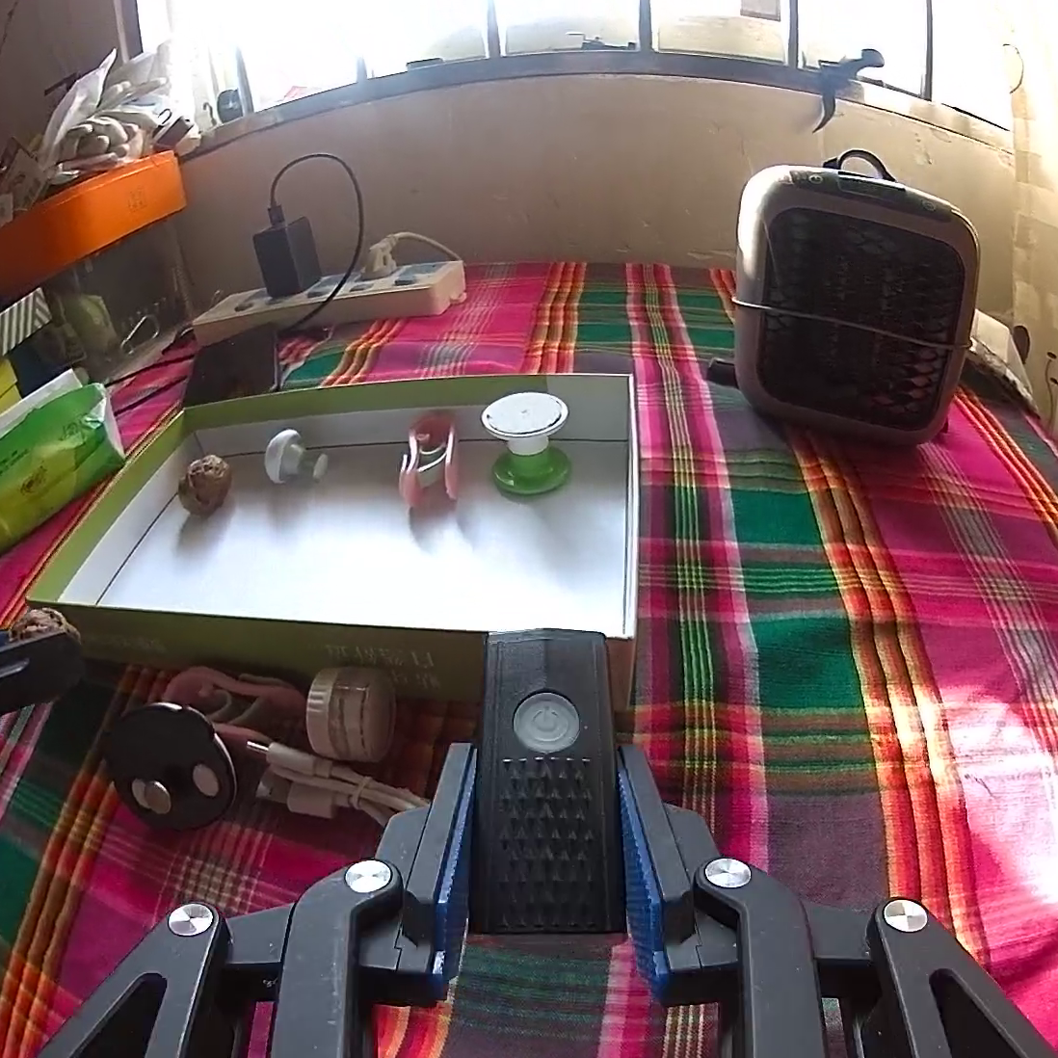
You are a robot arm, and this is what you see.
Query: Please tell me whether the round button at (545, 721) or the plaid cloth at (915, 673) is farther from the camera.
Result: the plaid cloth
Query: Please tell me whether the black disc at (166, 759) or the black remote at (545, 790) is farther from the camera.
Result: the black disc
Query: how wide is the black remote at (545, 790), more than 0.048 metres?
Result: no
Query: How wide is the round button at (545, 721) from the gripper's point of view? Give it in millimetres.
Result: approximately 13 millimetres
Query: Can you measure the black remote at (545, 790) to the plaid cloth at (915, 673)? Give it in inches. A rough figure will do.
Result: approximately 6 inches
